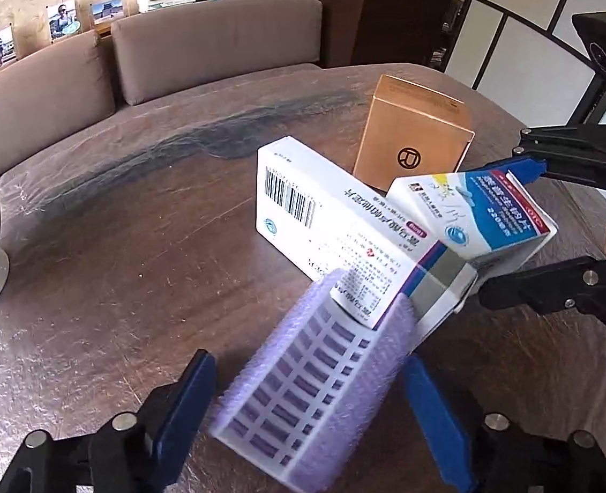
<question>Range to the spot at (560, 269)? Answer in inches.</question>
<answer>3.9 inches</answer>
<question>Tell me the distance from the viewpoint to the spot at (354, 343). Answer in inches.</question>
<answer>4.1 inches</answer>
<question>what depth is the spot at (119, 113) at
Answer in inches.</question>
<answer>39.4 inches</answer>
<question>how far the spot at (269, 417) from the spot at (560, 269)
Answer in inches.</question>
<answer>4.7 inches</answer>
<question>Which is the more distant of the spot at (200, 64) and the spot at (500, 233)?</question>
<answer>the spot at (200, 64)</answer>
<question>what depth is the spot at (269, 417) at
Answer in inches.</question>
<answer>3.4 inches</answer>
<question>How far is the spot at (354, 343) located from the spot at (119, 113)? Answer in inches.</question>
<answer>49.1 inches</answer>
